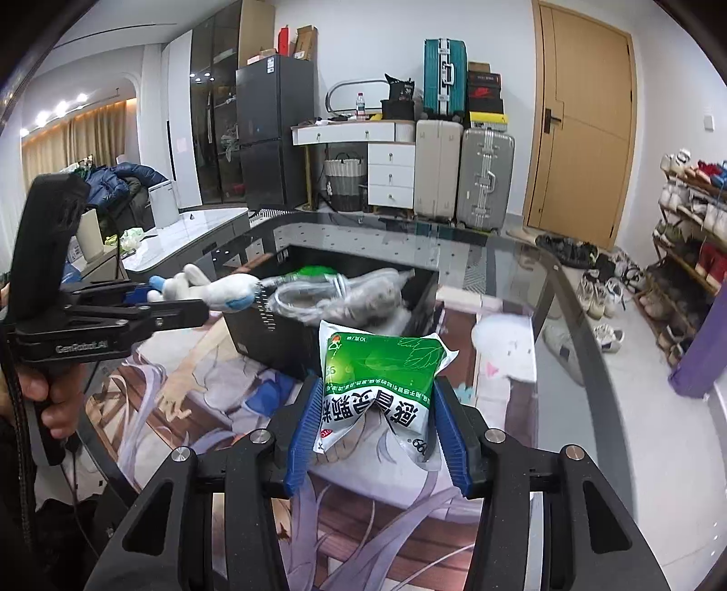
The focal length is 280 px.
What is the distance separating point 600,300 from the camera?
102.3cm

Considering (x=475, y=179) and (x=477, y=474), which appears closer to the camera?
(x=477, y=474)

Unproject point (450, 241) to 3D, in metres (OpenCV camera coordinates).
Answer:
(0.165, -0.168, 0.605)

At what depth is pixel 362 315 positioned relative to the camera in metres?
0.208

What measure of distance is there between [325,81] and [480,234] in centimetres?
233.1

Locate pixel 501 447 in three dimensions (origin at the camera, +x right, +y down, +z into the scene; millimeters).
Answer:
(36, 38, 69)

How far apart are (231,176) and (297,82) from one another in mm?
1164

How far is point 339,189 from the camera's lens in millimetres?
2063

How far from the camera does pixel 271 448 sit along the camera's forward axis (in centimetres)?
7.1

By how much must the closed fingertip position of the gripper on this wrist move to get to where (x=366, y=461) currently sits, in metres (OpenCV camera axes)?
(-0.009, 0.071, 0.057)

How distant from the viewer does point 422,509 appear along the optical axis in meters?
0.155

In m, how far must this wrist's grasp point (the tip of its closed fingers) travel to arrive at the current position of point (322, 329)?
0.045

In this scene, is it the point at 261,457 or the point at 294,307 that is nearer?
the point at 261,457

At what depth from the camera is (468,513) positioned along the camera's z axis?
0.495ft

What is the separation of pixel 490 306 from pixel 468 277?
12.7 centimetres

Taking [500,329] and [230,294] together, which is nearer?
[230,294]

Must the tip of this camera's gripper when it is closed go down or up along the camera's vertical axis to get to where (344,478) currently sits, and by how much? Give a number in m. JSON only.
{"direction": "down", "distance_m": 0.079}

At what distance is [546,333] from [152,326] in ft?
1.314

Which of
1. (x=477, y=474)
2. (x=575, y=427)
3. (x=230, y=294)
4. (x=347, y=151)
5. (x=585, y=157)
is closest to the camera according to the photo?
(x=477, y=474)

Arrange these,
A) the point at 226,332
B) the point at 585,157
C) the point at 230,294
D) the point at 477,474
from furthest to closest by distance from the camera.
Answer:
the point at 585,157 > the point at 226,332 > the point at 230,294 > the point at 477,474

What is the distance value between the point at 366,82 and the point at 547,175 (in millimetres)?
1640

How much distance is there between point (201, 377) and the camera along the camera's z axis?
23.6 cm

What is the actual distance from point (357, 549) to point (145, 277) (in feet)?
3.145

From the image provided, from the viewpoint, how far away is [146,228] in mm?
1221

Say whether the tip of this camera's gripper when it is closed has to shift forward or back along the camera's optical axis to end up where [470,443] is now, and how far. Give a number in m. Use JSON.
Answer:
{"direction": "back", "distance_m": 0.057}

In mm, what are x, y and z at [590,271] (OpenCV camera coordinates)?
(1233, -256, 1264)

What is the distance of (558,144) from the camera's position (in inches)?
60.66
